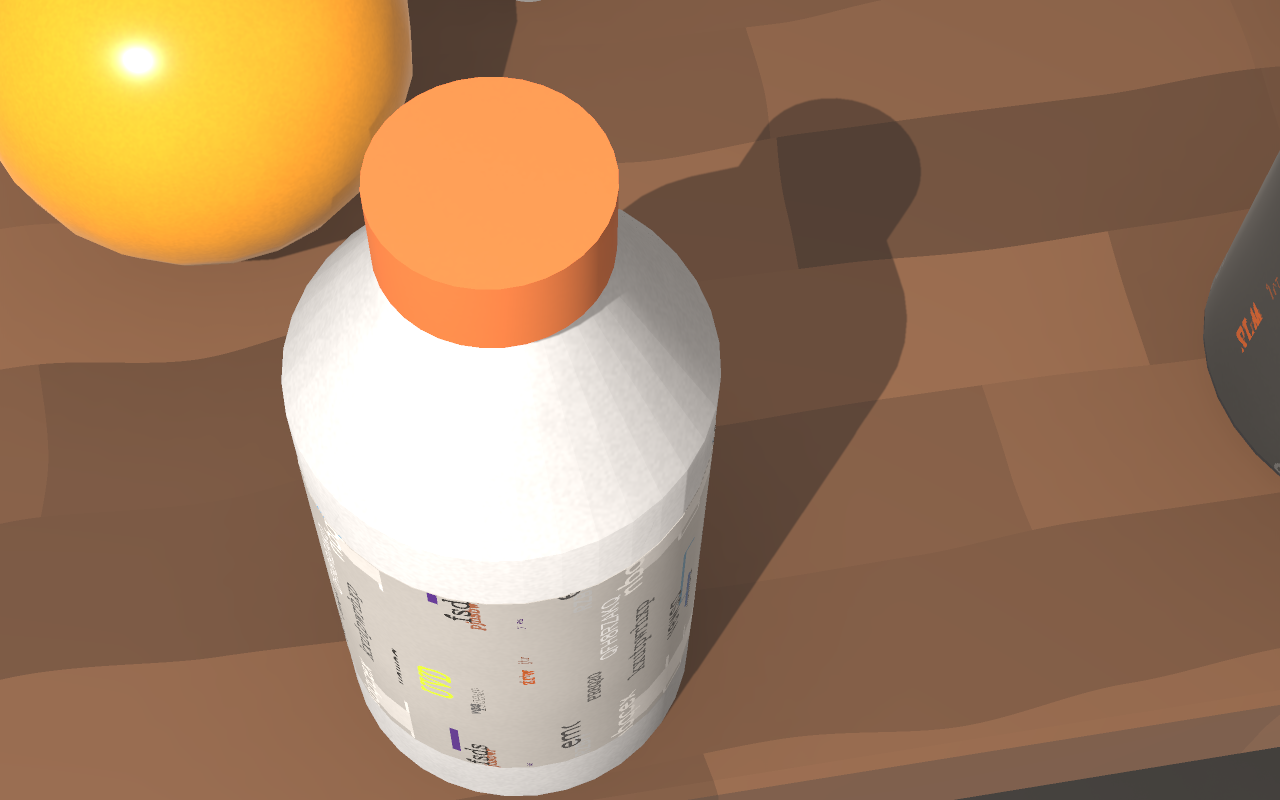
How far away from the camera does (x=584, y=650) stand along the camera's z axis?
11.34 inches

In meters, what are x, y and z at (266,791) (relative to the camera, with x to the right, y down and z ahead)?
(-0.063, 0.066, 0.339)

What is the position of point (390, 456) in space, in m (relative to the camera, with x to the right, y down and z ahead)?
(-0.031, 0.007, 0.251)

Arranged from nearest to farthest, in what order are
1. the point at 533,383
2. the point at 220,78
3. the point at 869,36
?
the point at 533,383
the point at 220,78
the point at 869,36

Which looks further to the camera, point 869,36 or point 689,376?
point 869,36

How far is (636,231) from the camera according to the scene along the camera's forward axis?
265mm

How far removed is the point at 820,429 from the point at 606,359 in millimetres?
133

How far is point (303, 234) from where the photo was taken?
36.9cm

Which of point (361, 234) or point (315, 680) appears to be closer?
point (361, 234)

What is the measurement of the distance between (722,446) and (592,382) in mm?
128

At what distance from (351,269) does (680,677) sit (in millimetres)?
120

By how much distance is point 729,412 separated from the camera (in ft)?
1.234

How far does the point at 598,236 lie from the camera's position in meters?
0.230

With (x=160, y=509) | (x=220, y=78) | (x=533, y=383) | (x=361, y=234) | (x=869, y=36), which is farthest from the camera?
(x=869, y=36)

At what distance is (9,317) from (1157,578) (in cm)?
21.9

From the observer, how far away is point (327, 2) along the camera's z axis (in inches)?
13.44

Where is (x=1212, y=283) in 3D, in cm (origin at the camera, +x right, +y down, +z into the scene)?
(11.0, -2.2, 38.6)

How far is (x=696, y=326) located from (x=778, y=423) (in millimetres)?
111

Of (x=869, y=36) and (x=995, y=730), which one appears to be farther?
(x=869, y=36)

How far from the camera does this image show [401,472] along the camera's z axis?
252mm

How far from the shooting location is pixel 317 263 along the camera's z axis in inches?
15.35

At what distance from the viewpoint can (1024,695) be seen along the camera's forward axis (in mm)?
350

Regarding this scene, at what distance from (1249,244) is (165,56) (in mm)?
190
